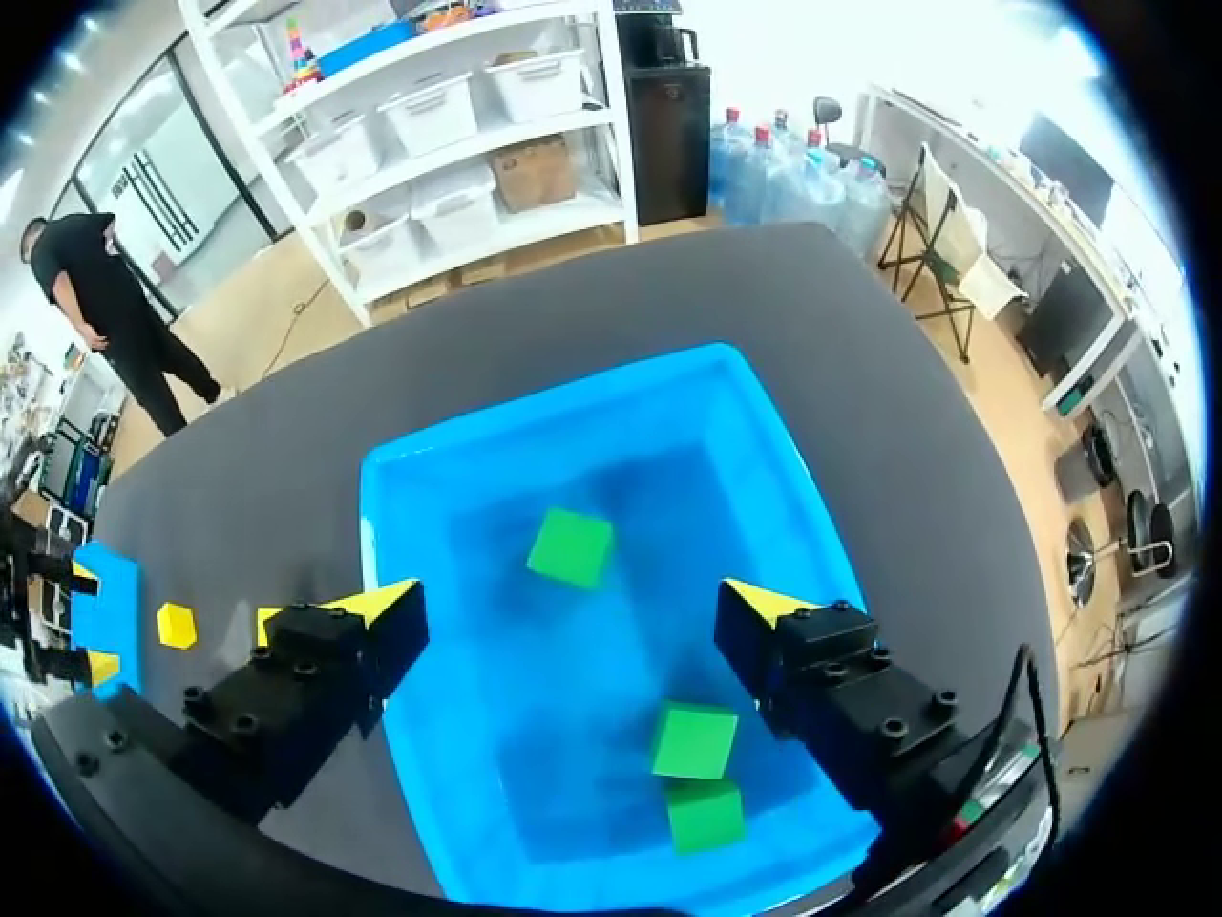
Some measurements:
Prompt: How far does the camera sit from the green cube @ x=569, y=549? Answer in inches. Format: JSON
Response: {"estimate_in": 6.5}

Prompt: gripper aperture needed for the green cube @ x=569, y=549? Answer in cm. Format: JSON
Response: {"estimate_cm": 3.1}

